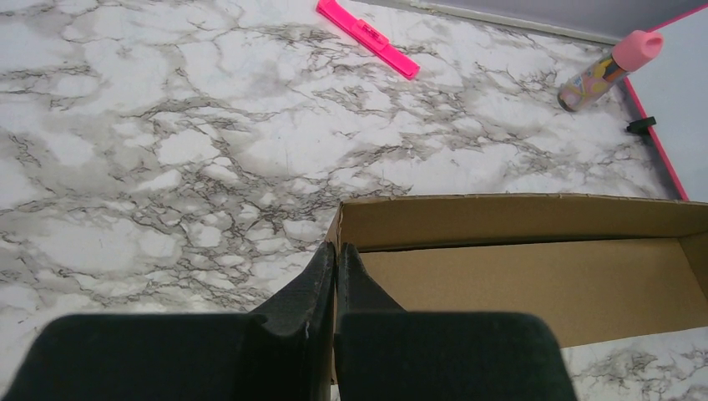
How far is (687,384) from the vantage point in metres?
0.43

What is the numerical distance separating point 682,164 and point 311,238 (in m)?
0.54

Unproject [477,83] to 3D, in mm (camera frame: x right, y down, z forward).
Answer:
(171, -172, 513)

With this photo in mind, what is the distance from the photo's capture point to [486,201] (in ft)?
0.60

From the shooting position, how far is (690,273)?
0.23m

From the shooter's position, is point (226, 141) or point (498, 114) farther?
point (498, 114)

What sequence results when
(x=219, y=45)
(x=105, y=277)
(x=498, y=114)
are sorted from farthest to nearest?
1. (x=498, y=114)
2. (x=219, y=45)
3. (x=105, y=277)

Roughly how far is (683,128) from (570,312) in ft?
1.65

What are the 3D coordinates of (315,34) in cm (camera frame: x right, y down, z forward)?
(-5.5, -22.1, 46.8)

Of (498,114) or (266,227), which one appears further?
(498,114)

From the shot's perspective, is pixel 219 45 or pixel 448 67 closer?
pixel 219 45

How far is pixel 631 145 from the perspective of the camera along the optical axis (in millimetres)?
557

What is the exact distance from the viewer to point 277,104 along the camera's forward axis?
0.42m

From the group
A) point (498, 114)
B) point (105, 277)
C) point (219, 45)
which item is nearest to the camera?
point (105, 277)

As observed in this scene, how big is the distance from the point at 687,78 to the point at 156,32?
72.8cm

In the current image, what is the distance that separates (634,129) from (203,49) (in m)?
0.62

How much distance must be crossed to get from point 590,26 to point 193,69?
65.7cm

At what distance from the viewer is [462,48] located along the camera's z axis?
0.53m

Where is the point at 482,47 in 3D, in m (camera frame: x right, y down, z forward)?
(0.189, -0.239, 0.545)

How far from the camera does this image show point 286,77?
17.04 inches

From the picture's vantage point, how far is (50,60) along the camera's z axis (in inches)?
14.36

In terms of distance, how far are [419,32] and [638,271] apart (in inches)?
16.64

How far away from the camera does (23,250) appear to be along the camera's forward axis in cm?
30.3
